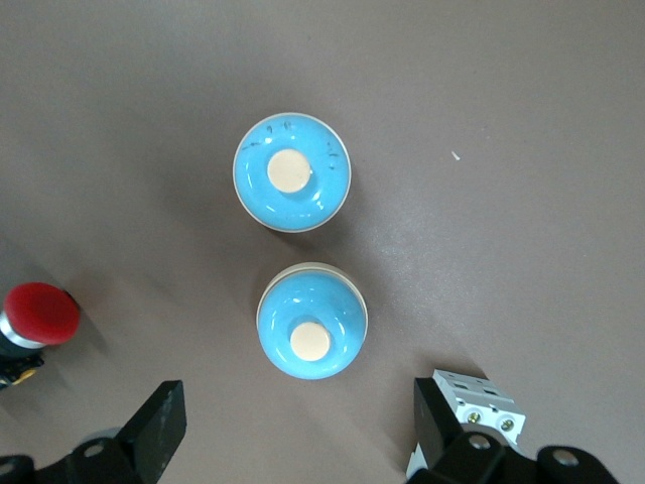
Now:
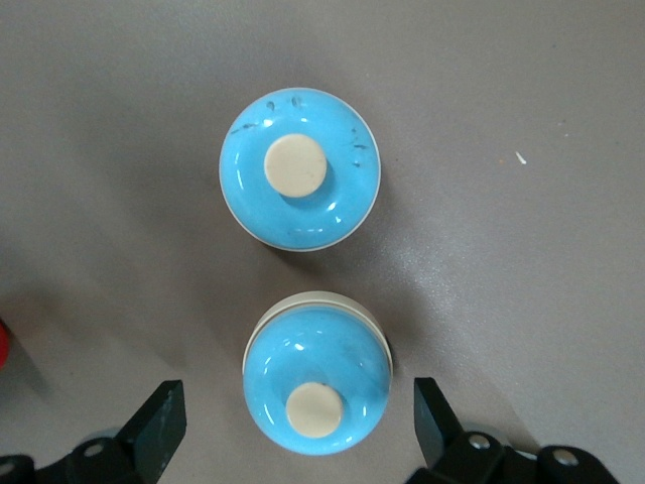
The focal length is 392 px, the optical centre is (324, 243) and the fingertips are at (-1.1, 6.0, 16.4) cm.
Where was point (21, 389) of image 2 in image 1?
[89, 348]
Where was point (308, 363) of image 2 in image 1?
[304, 310]
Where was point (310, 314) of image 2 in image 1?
[304, 277]
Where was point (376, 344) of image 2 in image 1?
[353, 296]
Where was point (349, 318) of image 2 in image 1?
[333, 279]
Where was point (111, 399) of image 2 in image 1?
[156, 352]
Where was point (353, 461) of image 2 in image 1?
[342, 389]
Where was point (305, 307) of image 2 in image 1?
[301, 272]
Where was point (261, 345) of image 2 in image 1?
[269, 302]
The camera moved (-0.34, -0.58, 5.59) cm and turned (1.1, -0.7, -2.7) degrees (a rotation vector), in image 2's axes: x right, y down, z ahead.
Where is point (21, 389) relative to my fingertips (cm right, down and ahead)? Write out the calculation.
Match in image 1: (89, 348)
Lens distortion: small
Corrected for the turn = (89, 348) rotated by (-1.1, 0.7, 2.7) degrees = (89, 344)
Parallax in x = 89 - 21 = 68 px
Pixels from centre = 89 - 324 = -235 px
Depth = (focal length * move right - pixels from centre * move ahead) / parallax = (392 * (-0.34) - (-235) * 5.59) / 68 = (-133.28 - (-1313.65)) / 68 = 1180.37 / 68 = 17.4 cm
Right of the camera ≈ -13.7 cm
Down from the camera ≈ 6.6 cm
Offset = (right, down, depth) - fingertips = (-13.7, 6.6, 17.4) - (-1.1, 6.0, 16.4) = (-12.6, 0.6, 1.0) cm
Between the fingers? no
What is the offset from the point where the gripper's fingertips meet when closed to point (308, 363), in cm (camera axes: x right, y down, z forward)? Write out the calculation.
Match in image 1: (304, 310)
Lens distortion: small
Corrected for the turn = (304, 310) rotated by (-1.1, 0.7, 2.7) degrees = (305, 317)
Parallax in y = 317 - 363 = -46 px
Pixels from centre = 317 - 243 = 74 px
Depth = (focal length * move down - pixels from centre * move ahead) / parallax = (392 * (-0.58) - 74 * 5.59) / (-46) = (-227.36 - 413.66) / (-46) = -641.02 / (-46) = 13.9 cm
Right of the camera = (x - centre x) * depth / focal length = (308 - 324) * 13.9 / 392 = -0.6 cm
Down from the camera = (y - centre y) * depth / focal length = (363 - 243) * 13.9 / 392 = 4.3 cm
Offset = (right, down, depth) - fingertips = (-0.6, 4.3, 13.9) - (-1.1, 6.0, 16.4) = (0.5, -1.7, -2.5) cm
Between the fingers? no
